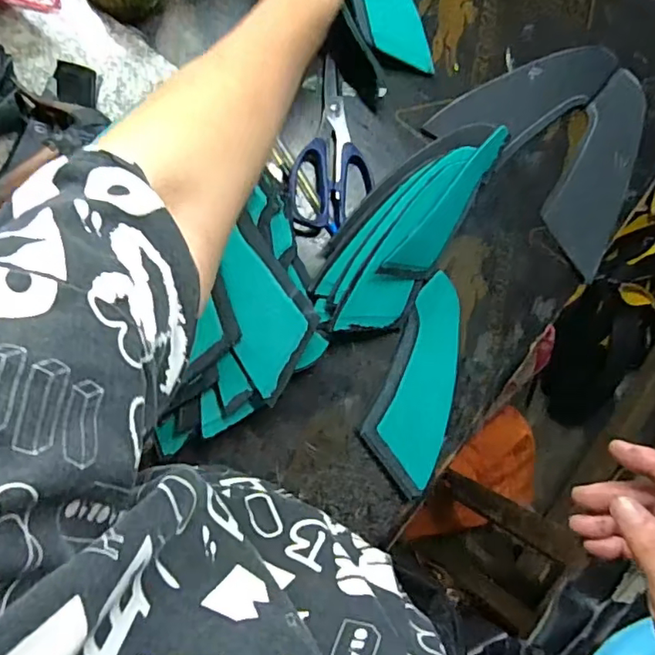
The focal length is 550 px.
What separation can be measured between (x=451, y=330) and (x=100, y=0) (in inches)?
15.61

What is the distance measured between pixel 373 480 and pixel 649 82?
47.8cm

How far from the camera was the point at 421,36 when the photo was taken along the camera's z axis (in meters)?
0.512

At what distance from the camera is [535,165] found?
1.779 feet

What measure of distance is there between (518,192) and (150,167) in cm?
38.7

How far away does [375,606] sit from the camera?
308 mm

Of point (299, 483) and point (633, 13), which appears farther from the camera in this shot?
point (633, 13)

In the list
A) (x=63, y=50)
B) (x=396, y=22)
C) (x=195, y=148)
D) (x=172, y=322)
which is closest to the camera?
(x=172, y=322)

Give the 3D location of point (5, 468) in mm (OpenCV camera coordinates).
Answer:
(-87, 38, 142)

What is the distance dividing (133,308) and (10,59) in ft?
1.109

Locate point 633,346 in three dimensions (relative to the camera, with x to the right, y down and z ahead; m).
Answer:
(0.666, 0.045, 1.251)

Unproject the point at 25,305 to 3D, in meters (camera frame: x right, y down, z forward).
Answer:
(-0.100, -0.007, 0.177)

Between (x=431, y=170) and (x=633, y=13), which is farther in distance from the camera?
(x=633, y=13)

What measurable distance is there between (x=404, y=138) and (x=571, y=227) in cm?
17.8

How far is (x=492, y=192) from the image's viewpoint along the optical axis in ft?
1.728

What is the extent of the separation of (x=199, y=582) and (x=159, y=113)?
8.64 inches

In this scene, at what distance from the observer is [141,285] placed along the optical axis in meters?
0.213

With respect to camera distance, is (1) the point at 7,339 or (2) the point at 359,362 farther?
(2) the point at 359,362

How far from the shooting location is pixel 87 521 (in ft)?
0.587

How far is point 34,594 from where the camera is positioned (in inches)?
5.24

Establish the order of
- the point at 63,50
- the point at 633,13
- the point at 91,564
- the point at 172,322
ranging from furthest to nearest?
the point at 633,13 > the point at 63,50 > the point at 172,322 > the point at 91,564

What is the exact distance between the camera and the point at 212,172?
0.920 feet

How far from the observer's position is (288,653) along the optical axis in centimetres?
21.9
